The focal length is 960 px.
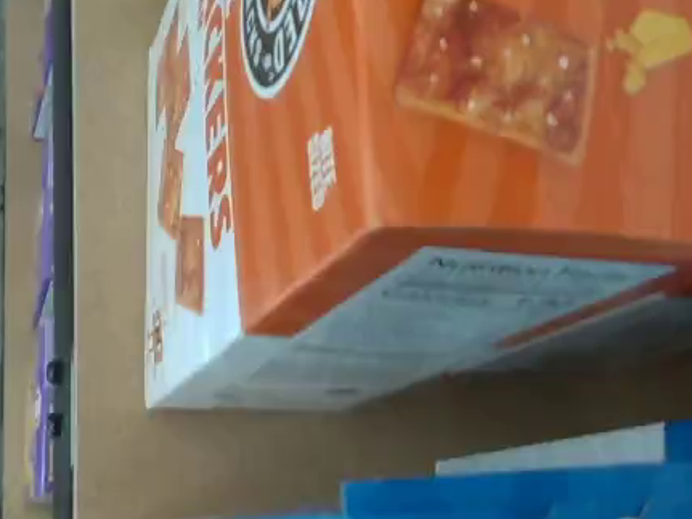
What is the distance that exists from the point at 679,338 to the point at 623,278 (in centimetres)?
17.3

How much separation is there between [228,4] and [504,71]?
0.099 meters

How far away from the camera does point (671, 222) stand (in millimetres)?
162

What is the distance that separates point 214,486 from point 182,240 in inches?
3.96

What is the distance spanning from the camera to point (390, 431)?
0.361 meters

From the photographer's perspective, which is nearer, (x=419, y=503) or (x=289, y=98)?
(x=419, y=503)

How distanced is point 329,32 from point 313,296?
50 millimetres

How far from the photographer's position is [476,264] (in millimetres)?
165

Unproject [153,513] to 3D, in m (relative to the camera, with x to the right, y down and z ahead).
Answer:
(-0.065, 0.085, 0.325)

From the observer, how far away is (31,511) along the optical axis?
0.912 meters

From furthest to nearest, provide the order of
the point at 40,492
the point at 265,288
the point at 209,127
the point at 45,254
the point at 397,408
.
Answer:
the point at 45,254
the point at 40,492
the point at 397,408
the point at 209,127
the point at 265,288

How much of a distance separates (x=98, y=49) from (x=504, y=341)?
0.208 meters

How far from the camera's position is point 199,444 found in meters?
0.336

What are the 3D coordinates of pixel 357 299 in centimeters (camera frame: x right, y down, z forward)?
(0.2, 0.8, 18.7)

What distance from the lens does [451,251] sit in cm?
15.9

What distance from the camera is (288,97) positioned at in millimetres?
187

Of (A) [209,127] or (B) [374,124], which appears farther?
(A) [209,127]

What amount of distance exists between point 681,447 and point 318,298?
11.2 cm

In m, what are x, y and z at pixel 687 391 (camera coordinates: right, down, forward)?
(0.141, 0.054, 0.406)

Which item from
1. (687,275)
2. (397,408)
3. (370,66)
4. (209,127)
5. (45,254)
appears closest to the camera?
(370,66)

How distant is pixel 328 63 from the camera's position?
0.168 m

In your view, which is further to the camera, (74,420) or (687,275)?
(74,420)

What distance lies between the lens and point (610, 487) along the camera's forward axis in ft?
0.470
